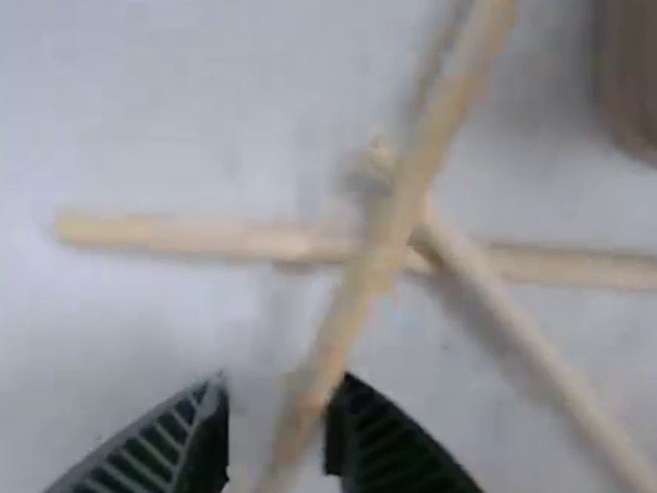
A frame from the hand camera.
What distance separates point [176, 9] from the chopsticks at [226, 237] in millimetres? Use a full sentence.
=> In the real scene, point [176, 9] and the chopsticks at [226, 237] are separated by 38 millimeters, point to point.
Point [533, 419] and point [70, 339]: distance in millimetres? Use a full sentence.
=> The distance from point [533, 419] to point [70, 339] is 90 millimeters.
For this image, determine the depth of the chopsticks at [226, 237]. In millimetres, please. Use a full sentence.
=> From the lens, the chopsticks at [226, 237] is about 121 millimeters away.
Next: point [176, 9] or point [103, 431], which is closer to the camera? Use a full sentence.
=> Between point [176, 9] and point [103, 431], the one more in the foreground is point [176, 9].
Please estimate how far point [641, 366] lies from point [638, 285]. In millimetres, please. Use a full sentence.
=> distance from point [641, 366] to point [638, 285] is roughly 16 millimeters
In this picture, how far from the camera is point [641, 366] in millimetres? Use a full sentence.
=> The depth of point [641, 366] is 129 millimeters.
